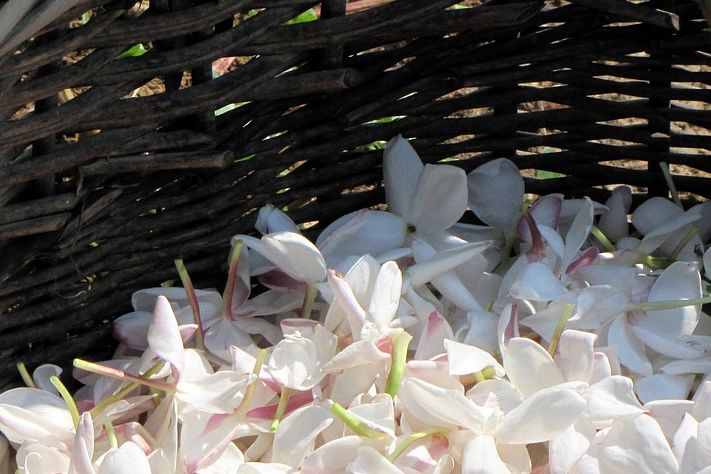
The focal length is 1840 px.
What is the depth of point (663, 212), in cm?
43.6
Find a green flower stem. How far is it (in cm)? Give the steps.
Position in the image: (123, 376)
Opposite edges: (73, 365), (174, 388)
Size in pixels = √((174 − 73)² + (388 − 365)²) = 104 px
True size ≈ 2.2 cm
Distance from the camera = focal length × true size / size in pixels = 1840 × 2.2 / 104 = 38.9 cm
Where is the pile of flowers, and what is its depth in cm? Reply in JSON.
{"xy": [436, 464], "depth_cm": 36.4}
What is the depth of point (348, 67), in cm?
43.0
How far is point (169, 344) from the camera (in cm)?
38.6
